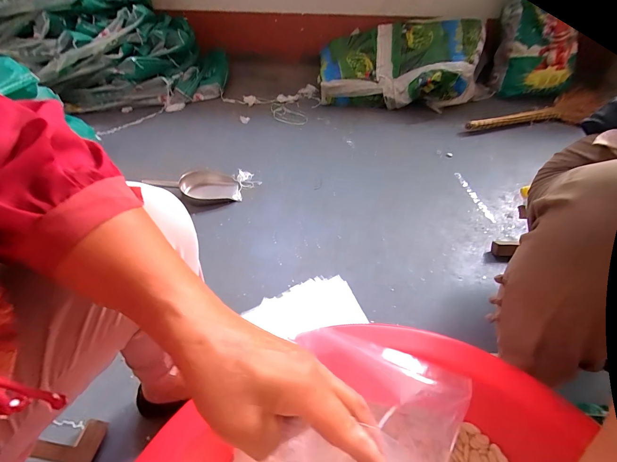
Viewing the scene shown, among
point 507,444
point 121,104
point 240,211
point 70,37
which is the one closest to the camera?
point 507,444

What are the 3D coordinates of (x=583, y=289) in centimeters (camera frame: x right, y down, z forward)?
(28.8, 6.1, 31.9)

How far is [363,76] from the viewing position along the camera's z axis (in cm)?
129.9

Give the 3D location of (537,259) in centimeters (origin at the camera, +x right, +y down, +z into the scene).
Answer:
(26.5, 3.2, 35.2)

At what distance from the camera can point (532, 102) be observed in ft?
4.25

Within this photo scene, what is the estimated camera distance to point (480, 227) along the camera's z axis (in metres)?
0.88

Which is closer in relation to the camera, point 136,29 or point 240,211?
point 240,211

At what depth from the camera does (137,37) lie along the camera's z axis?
1.21 m

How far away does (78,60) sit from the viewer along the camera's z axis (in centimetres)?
117.9

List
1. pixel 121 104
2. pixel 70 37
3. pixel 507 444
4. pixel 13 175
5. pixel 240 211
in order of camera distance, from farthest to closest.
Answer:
pixel 121 104
pixel 70 37
pixel 240 211
pixel 507 444
pixel 13 175

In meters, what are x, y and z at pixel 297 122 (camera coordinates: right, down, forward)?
(-0.044, -0.444, 1.248)

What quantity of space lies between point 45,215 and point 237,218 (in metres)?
0.69

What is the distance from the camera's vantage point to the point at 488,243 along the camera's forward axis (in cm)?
82.5

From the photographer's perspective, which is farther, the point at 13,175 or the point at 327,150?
the point at 327,150

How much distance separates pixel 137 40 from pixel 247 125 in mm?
521

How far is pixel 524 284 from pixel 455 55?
1.11 meters

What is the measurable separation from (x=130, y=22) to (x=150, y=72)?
0.19 metres

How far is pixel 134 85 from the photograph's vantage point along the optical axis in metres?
1.26

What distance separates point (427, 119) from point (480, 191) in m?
0.43

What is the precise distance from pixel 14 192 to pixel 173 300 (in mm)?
126

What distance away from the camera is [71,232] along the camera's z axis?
0.20 meters

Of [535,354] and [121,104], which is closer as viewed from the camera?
[535,354]

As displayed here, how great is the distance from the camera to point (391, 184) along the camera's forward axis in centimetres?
101.8
